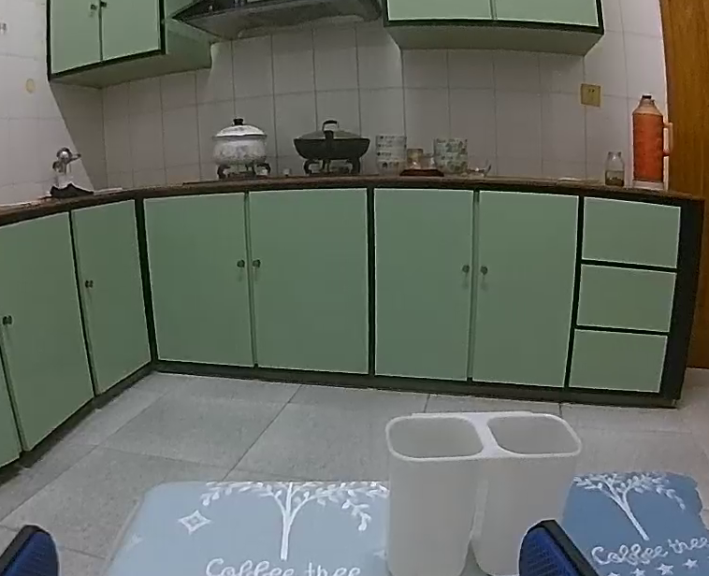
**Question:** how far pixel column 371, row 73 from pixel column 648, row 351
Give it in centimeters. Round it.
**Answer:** Around 161 centimeters.

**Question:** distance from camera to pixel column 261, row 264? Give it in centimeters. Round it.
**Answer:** Somewhere near 215 centimeters.

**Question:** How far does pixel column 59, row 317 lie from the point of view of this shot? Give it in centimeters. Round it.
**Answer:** It's about 172 centimeters away.

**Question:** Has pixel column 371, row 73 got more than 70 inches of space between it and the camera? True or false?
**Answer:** true

